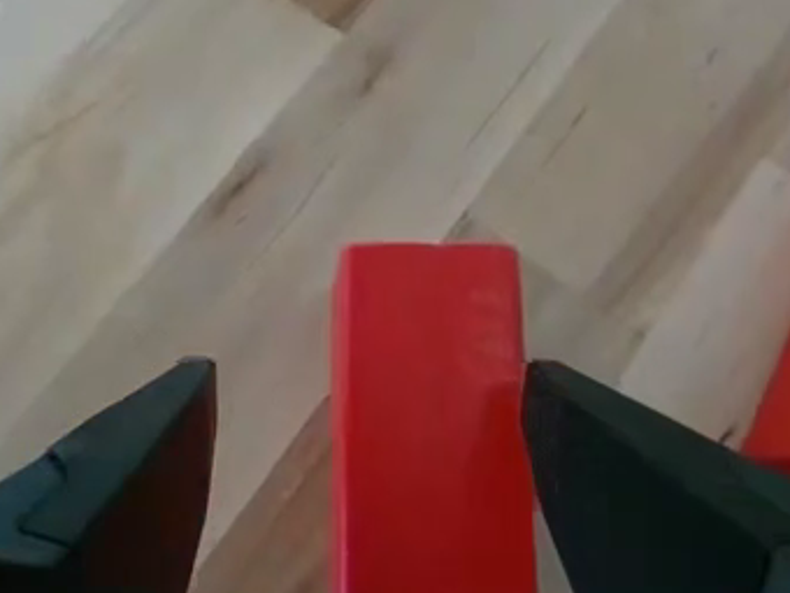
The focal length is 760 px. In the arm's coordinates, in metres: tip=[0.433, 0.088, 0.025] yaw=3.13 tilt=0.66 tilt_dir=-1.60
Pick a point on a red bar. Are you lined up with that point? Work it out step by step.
Red bar: pixel (431, 433)
Spot straight below the gripper: (379, 404)
Gap right in the image: about 0.008 m
Gap up in the image: about -0.005 m
Image right, in the arm's axes = (cos(yaw), sin(yaw)) = (cos(3.13), sin(3.13)) = (-1.000, 0.012)
Image up, in the arm's axes = (-sin(yaw), cos(yaw)) = (-0.012, -1.000)
Move = gap right * image right + gap up * image up = 0.008 * (-1.000, 0.012) + (-0.005) * (-0.012, -1.000) = (-0.008, 0.005) m
Goal = tip + move = (0.433, 0.088) + (-0.008, 0.005) = (0.425, 0.093) m
Length of the move = sqrt((-0.008)^2 + 0.005^2) = 0.009 m
Lined up (within 0.02 m)? 0.009 < 0.02, so yes
